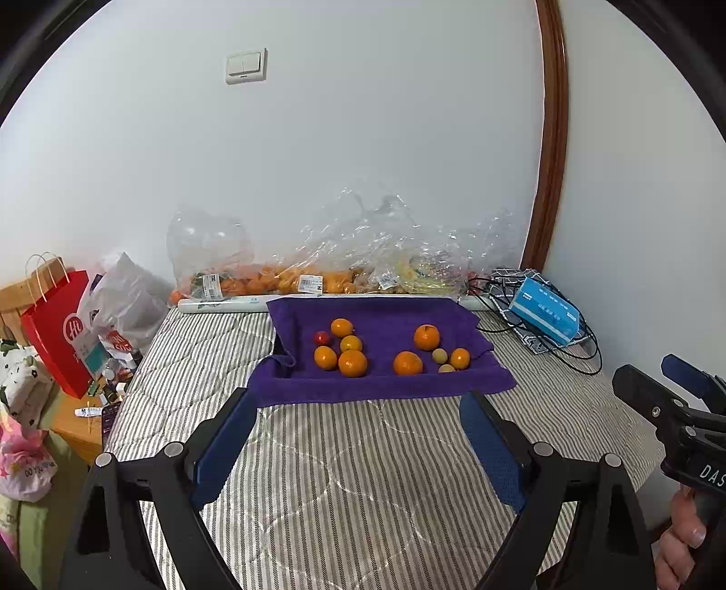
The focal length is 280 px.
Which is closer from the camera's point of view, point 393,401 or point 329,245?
point 393,401

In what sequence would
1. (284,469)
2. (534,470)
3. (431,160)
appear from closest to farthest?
1. (534,470)
2. (284,469)
3. (431,160)

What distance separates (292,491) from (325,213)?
0.49 metres

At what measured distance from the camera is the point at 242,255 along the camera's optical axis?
0.52 metres

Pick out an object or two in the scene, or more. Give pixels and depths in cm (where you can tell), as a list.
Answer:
- red paper bag (57, 327)
- purple towel (381, 313): 53.0 cm
- blue box (545, 311): 47.5 cm
- small red tomato (321, 337): 44.3 cm

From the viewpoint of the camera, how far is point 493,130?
53.5cm

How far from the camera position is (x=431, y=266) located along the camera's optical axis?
57.1 cm

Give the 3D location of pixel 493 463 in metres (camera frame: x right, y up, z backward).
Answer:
(0.045, -0.049, -0.075)

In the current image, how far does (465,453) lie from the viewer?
29.8cm

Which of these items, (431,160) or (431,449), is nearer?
(431,449)

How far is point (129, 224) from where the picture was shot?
50.3 cm

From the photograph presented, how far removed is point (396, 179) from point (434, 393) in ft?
1.54

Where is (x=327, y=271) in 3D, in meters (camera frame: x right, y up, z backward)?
(-0.067, 0.096, -0.599)

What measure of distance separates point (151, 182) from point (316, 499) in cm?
71.3

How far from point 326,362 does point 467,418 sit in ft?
1.01

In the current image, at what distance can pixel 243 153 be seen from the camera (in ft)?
1.62

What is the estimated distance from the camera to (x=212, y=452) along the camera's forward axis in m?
0.07

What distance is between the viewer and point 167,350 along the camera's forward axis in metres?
0.41
